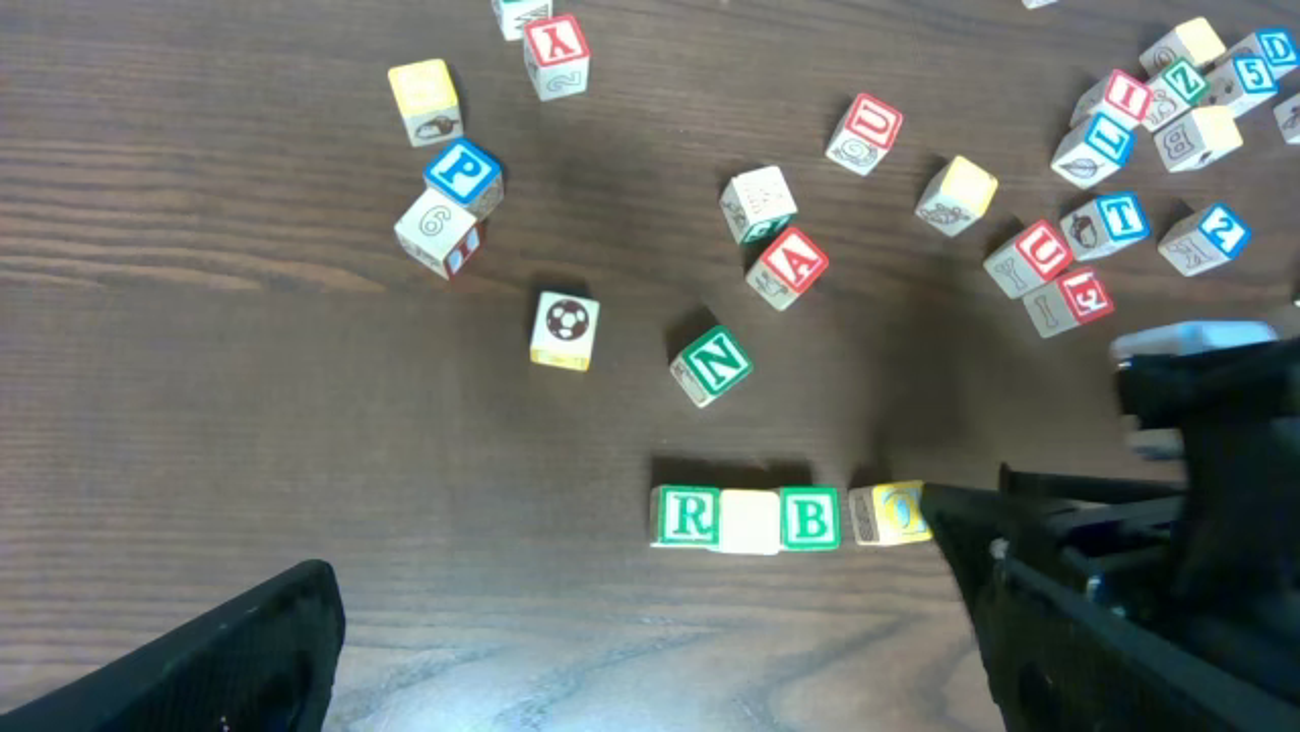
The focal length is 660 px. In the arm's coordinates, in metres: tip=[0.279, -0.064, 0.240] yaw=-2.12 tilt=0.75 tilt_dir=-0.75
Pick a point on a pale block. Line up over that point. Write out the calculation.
Pale block: at (557, 53)
Going straight down, the gripper lands at: (563, 566)
Offset right in the image ≈ -0.017 m
Offset up in the image ≈ 0.272 m
Image right, in the arm's axes = (cos(yaw), sin(yaw)) = (cos(-2.12), sin(-2.12)) = (-0.522, -0.853)
Image up, in the arm's axes = (-sin(yaw), cos(yaw)) = (0.853, -0.522)
Move = offset right × image right + offset up × image up = -0.017 × (-0.522, -0.853) + 0.272 × (0.853, -0.522) = (0.241, -0.127) m
Goal = tip + move = (0.279, -0.064) + (0.241, -0.127) = (0.520, -0.191) m
Distance to move = √(0.241² + (-0.127)²) = 0.272 m
Lined up before moving (within 0.02 m)? 0.272 ≥ 0.02, so no
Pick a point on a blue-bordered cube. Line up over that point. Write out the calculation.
Blue-bordered cube: at (462, 173)
Going straight down, the gripper lands at: (563, 566)
Offset right in the image ≈ -0.062 m
Offset up in the image ≈ 0.193 m
Image right, in the arm's axes = (cos(yaw), sin(yaw)) = (cos(-2.12), sin(-2.12)) = (-0.522, -0.853)
Image up, in the arm's axes = (-sin(yaw), cos(yaw)) = (0.853, -0.522)
Move = offset right × image right + offset up × image up = -0.062 × (-0.522, -0.853) + 0.193 × (0.853, -0.522) = (0.197, -0.048) m
Goal = tip + move = (0.279, -0.064) + (0.197, -0.048) = (0.476, -0.112) m
Distance to move = √(0.197² + (-0.048)²) = 0.203 m
Lined up before moving (within 0.02 m)? 0.203 ≥ 0.02, so no
